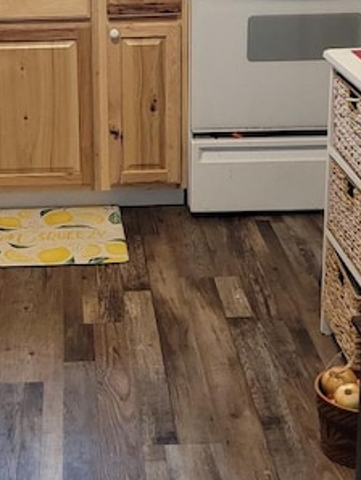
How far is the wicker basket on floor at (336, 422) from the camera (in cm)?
229.9
